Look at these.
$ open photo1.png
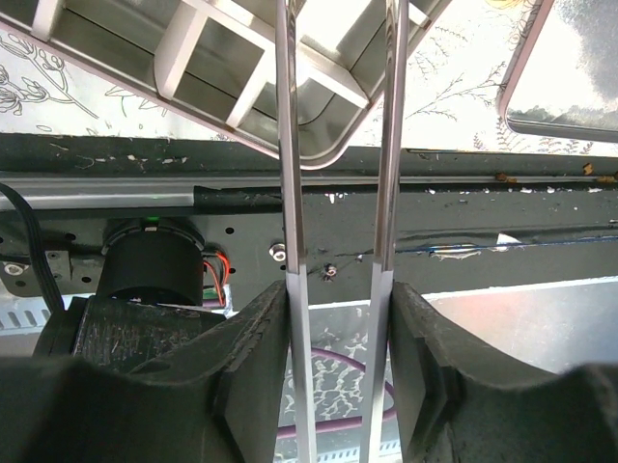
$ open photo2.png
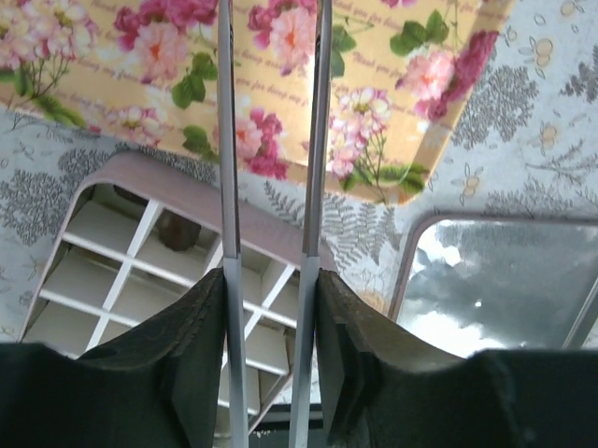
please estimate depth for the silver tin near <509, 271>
About 34.2 cm.
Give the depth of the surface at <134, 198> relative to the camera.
About 25.8 cm.
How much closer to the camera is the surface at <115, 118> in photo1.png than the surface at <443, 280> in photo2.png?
9.3 cm.
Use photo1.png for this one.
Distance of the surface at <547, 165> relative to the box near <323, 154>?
About 23.1 cm.
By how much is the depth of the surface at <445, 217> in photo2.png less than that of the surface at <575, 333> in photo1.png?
20.1 cm.
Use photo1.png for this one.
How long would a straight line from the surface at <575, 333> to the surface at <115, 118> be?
About 56.7 cm.
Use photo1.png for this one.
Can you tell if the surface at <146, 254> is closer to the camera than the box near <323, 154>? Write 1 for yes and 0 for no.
0
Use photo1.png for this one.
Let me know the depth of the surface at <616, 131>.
About 31.0 cm.
